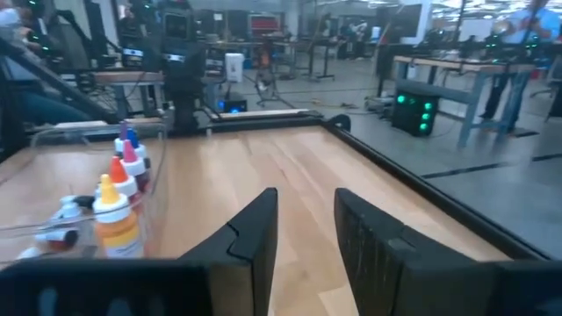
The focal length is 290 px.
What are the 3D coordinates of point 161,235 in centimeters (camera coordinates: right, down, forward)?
(-15.0, 9.8, 35.5)

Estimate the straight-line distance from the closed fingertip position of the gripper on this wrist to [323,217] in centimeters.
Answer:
30.4

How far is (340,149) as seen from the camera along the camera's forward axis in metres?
0.641

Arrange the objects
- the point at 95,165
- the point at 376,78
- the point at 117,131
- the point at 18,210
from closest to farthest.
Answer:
the point at 18,210, the point at 95,165, the point at 117,131, the point at 376,78

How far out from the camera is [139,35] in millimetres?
525

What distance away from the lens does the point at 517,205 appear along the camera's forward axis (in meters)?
2.012

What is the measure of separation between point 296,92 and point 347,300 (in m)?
4.403

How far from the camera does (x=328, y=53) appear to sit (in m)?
4.809

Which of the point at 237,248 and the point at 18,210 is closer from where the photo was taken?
the point at 237,248

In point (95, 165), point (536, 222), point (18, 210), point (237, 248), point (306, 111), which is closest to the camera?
point (237, 248)

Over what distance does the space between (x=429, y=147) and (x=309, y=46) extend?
2.501 m

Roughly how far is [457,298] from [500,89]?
4235 mm

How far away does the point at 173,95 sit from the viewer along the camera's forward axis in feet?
2.233

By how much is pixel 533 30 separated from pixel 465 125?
1119 millimetres

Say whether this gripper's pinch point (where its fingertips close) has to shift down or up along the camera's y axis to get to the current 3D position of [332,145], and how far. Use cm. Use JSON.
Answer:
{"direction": "up", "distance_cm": 4.7}

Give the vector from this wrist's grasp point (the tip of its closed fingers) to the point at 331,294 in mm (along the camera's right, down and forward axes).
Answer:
(39, 117, 171)

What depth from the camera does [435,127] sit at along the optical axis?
3589 mm

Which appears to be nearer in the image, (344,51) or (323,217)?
(323,217)

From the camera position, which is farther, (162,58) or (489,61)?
(489,61)

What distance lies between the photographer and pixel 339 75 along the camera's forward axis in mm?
4732

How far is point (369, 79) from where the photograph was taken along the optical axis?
176.17 inches

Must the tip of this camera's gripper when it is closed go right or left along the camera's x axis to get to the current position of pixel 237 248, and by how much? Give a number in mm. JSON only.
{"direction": "left", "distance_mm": 20}

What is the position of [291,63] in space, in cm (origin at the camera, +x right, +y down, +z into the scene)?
(17.4, -164.7, 501.1)

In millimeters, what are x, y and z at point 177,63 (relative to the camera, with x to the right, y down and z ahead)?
(-201, -182, 552)

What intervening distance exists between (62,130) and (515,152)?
3.796 metres

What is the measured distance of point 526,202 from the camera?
81.33 inches

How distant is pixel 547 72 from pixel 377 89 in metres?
2.793
